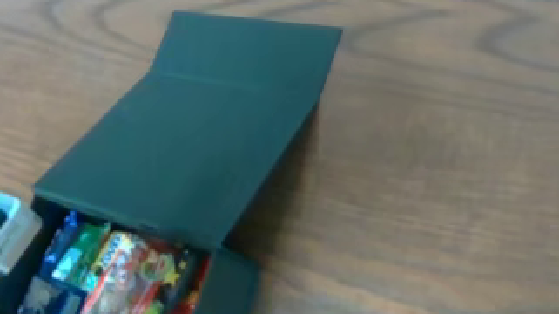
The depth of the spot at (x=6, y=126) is 67.7 centimetres.
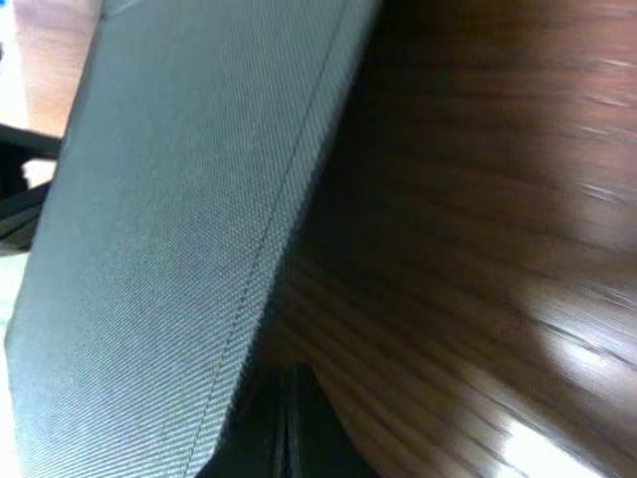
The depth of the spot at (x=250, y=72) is 9.7 centimetres.
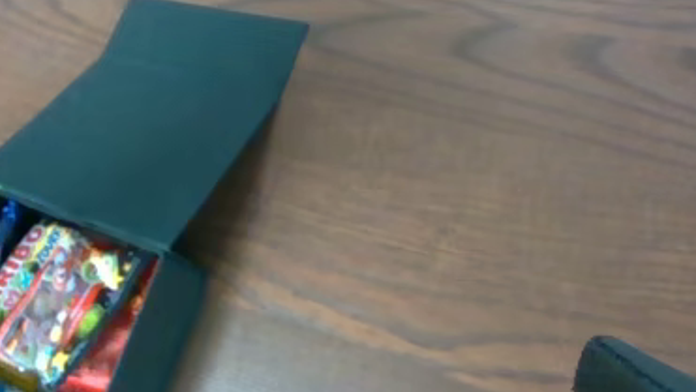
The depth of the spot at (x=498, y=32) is 51.9 centimetres.
